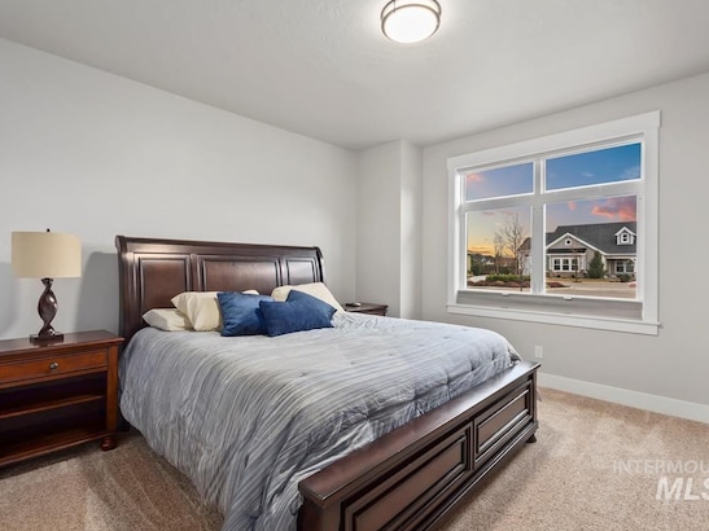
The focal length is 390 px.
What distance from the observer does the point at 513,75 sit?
9.72 feet

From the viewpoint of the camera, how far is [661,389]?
10.3 ft

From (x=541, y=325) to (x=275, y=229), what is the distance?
112 inches

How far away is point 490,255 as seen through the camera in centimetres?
433

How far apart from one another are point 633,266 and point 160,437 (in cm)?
384

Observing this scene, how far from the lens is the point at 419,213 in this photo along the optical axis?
4730 mm

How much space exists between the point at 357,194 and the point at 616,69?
289 cm

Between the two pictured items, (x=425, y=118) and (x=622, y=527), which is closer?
(x=622, y=527)

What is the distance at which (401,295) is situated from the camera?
4.43 metres

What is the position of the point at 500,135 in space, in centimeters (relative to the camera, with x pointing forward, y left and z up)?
(407, -154, 137)

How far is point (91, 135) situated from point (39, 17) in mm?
776

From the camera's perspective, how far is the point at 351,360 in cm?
193

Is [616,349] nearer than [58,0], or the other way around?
[58,0]

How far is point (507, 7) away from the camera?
2.18 meters

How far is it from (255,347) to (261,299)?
0.76 meters

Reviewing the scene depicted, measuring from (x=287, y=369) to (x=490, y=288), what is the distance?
3169 mm

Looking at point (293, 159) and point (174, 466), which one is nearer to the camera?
point (174, 466)

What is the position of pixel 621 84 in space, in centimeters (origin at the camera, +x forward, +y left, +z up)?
(311, -215, 146)

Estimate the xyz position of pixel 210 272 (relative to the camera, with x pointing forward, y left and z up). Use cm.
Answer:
(336, 124, -6)

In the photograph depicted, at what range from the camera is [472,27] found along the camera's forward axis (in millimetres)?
2374

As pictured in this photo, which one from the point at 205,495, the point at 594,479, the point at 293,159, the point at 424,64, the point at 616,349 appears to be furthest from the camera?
the point at 293,159

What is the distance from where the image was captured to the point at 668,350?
3125 mm

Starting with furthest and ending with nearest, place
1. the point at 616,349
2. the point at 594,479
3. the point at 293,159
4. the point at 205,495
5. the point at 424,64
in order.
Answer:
1. the point at 293,159
2. the point at 616,349
3. the point at 424,64
4. the point at 594,479
5. the point at 205,495
